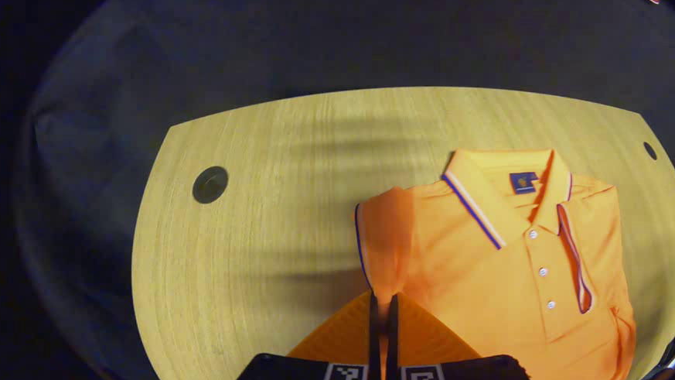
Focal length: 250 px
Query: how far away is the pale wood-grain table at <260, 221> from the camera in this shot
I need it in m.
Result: approximately 0.267 m
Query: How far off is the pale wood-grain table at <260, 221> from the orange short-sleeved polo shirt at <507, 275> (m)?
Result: approximately 0.270 m
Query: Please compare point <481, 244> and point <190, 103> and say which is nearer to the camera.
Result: point <481, 244>
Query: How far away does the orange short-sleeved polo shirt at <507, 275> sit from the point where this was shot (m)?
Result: approximately 0.189 m
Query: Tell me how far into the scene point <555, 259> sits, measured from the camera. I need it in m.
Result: approximately 0.182 m
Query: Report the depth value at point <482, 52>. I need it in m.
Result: approximately 0.257 m
